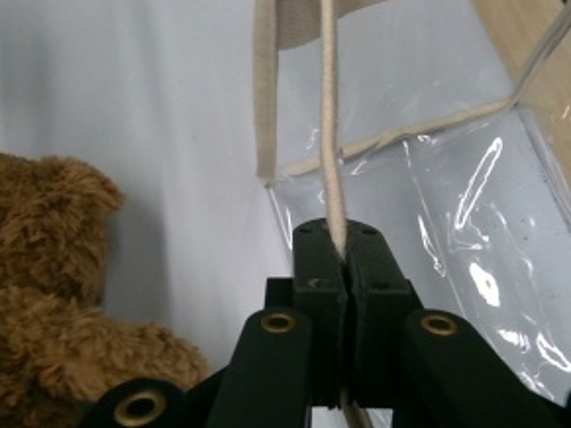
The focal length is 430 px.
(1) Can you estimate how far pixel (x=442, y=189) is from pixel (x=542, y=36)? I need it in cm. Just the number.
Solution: 15.0
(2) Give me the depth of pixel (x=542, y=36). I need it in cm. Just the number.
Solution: 32.7
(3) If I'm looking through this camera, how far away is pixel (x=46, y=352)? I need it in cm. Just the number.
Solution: 17.8
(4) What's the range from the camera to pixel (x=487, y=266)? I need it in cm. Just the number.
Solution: 28.0
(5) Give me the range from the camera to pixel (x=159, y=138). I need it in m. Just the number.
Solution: 0.330
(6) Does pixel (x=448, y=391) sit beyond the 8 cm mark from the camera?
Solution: No.
